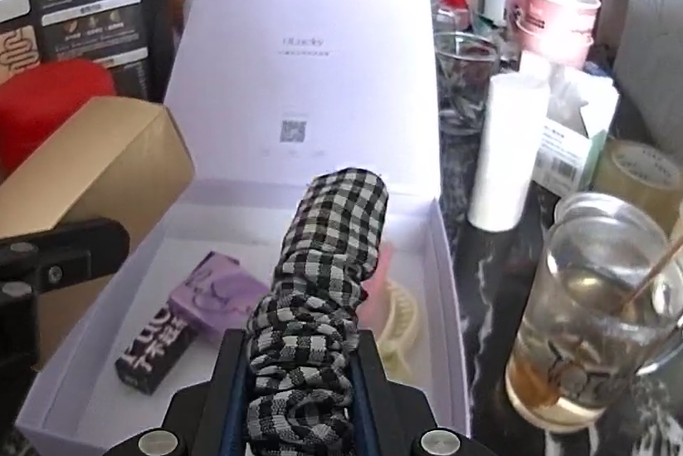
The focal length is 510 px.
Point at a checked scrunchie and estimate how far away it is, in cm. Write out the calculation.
Pixel: (314, 316)
Edges: (247, 340), (350, 351)
Size in the image = √((350 - 247)² + (351 - 340)²) = 104 px
Actual size ≈ 2.3 cm
Distance = focal length · actual size / size in the image = 510 · 2.3 / 104 = 11.3 cm
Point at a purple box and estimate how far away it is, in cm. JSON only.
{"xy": [219, 291], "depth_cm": 32.0}
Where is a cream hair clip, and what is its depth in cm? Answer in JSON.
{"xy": [406, 326], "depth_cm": 30.6}
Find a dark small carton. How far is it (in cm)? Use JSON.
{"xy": [154, 355], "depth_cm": 29.5}
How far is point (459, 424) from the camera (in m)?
0.223
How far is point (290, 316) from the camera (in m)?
0.112
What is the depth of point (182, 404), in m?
0.089
